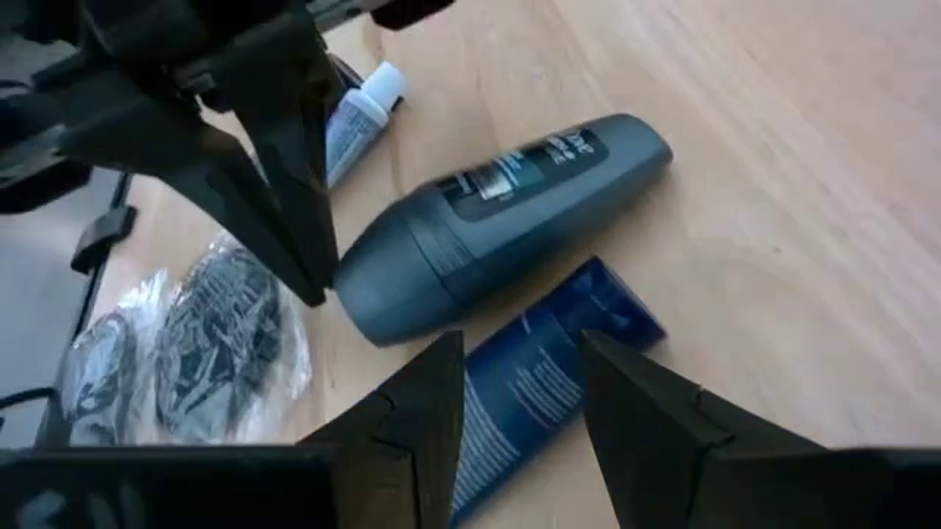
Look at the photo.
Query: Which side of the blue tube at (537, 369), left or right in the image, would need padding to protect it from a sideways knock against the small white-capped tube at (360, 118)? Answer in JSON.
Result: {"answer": "left"}
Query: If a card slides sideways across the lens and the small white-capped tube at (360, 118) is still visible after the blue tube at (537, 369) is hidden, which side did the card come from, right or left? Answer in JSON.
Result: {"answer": "right"}
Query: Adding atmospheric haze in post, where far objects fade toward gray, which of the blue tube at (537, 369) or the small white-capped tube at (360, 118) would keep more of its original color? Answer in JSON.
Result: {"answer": "the blue tube"}
